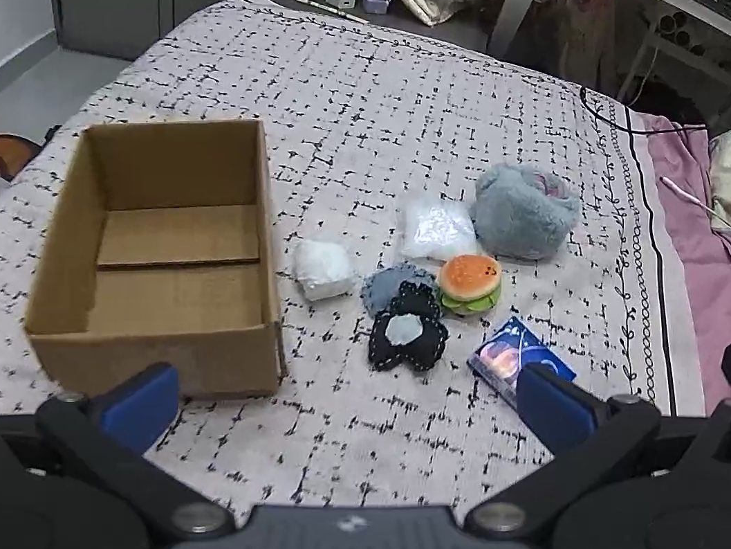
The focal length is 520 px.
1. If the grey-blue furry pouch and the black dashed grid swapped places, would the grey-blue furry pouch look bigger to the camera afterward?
No.
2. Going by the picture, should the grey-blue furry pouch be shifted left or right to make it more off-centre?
Right.
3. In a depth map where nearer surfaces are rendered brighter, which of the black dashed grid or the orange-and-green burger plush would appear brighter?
The orange-and-green burger plush.
